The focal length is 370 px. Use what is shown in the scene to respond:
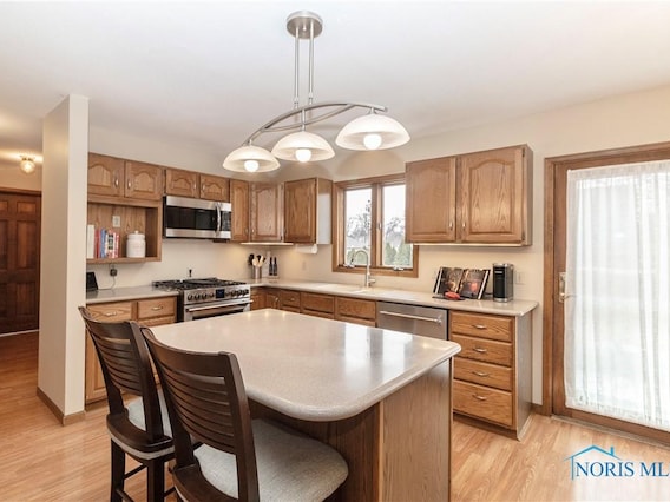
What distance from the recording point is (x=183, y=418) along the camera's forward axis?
115 centimetres

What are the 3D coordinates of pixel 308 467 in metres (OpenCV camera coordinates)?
(-0.09, 0.72, 1.22)

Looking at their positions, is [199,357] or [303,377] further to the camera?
[303,377]

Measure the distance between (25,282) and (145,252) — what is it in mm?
3185

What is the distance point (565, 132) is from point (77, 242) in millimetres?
3911

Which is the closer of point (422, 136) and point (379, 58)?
point (379, 58)

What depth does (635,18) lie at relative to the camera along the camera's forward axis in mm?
1894

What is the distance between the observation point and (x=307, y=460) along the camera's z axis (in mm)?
1258

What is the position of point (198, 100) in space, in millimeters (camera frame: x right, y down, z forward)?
(-1079, -1188, 2881)

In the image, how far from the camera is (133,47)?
82.5 inches

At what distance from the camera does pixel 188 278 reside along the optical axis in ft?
14.1

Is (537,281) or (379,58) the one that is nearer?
(379,58)

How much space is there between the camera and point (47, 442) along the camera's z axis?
2.46 metres

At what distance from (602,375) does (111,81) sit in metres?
4.18

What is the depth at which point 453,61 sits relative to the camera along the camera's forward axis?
2.30 metres

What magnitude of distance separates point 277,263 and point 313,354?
3.70 m

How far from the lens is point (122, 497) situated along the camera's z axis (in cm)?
162

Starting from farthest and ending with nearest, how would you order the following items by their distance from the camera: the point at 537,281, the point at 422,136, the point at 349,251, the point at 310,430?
the point at 349,251, the point at 422,136, the point at 537,281, the point at 310,430

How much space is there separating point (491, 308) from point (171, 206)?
10.3ft

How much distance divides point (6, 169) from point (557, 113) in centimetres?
684

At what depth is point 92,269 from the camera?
11.5 ft

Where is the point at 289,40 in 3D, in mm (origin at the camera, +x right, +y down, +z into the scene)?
(-255, -1168, 2047)

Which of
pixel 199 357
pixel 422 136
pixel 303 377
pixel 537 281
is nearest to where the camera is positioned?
pixel 199 357
